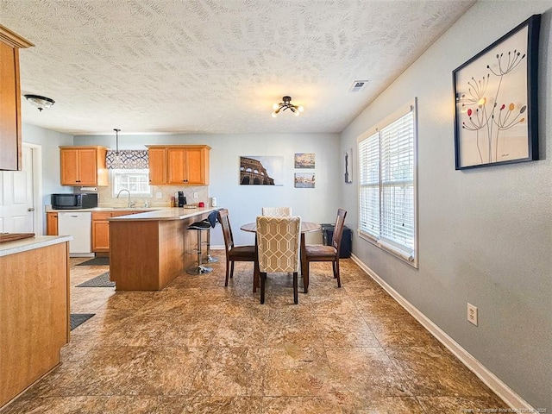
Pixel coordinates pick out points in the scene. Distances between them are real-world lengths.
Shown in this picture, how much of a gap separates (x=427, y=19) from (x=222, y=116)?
3013 mm

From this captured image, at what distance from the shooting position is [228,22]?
1874mm

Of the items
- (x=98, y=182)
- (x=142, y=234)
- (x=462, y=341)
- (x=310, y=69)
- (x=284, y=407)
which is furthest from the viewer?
(x=98, y=182)

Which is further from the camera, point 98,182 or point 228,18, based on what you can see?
point 98,182

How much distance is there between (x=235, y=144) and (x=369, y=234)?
322 centimetres

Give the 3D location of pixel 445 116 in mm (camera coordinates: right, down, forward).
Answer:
(1270, -682, 1965)

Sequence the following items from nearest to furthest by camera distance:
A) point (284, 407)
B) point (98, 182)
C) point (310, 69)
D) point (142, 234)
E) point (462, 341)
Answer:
point (284, 407) → point (462, 341) → point (310, 69) → point (142, 234) → point (98, 182)

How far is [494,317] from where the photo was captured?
1.53 metres

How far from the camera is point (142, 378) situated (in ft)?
5.45

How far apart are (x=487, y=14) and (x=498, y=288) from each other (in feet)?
5.29

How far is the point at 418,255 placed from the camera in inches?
93.1

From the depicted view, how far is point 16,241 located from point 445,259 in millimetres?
2874

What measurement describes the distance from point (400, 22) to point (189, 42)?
5.29 ft

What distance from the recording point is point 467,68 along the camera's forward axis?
1.70 meters

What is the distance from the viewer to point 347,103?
3.57 metres

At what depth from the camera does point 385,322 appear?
2.35m

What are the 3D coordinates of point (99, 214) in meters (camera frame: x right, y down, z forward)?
(-3.25, 0.14, 4.83)

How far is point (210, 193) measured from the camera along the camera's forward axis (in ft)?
17.8

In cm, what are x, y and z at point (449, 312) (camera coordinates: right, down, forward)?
(128, 78, 193)

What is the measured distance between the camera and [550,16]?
1207 mm

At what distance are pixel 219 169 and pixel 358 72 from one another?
3459mm

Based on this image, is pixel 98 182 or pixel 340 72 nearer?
pixel 340 72

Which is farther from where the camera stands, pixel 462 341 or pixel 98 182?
pixel 98 182
